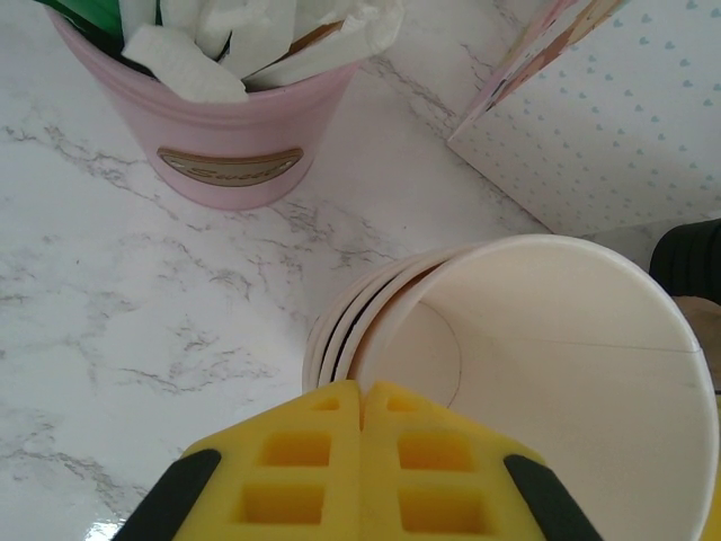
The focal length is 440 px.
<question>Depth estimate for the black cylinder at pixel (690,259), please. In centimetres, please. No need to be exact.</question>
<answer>31 cm</answer>
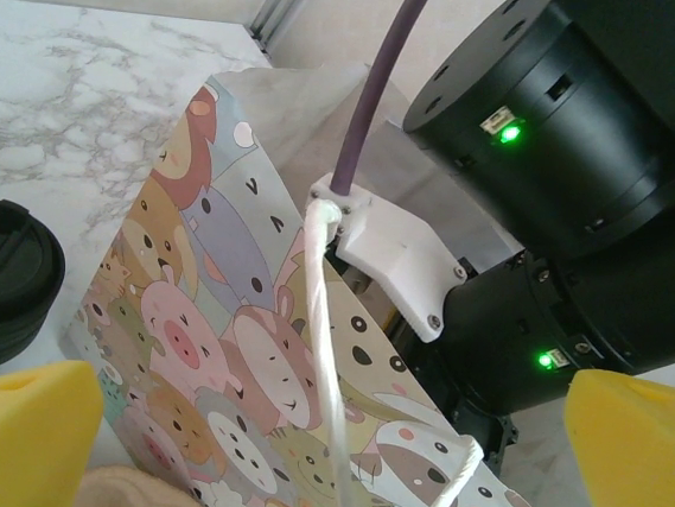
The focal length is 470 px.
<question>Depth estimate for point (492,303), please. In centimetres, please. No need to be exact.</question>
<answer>17 cm</answer>
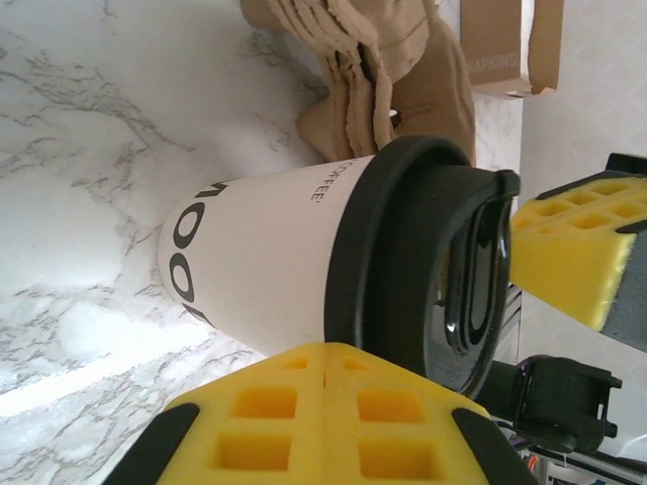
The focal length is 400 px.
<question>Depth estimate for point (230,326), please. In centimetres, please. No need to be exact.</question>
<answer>13 cm</answer>
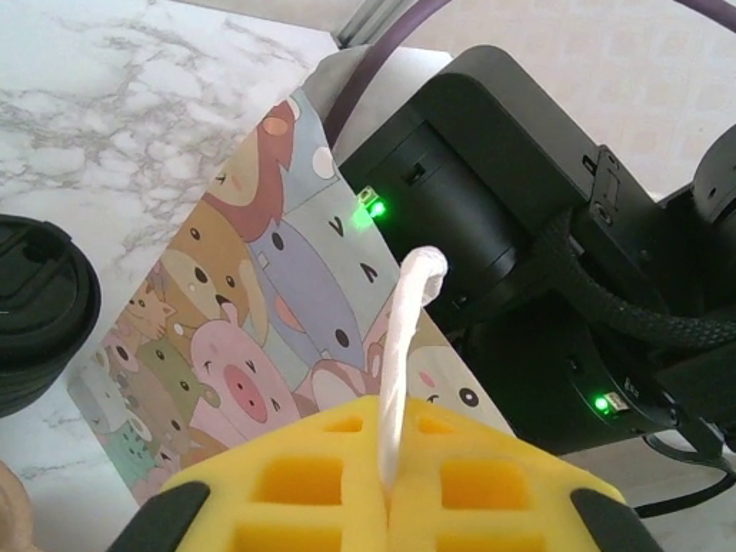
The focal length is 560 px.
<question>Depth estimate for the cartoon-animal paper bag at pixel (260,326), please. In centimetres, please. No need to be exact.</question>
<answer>20 cm</answer>
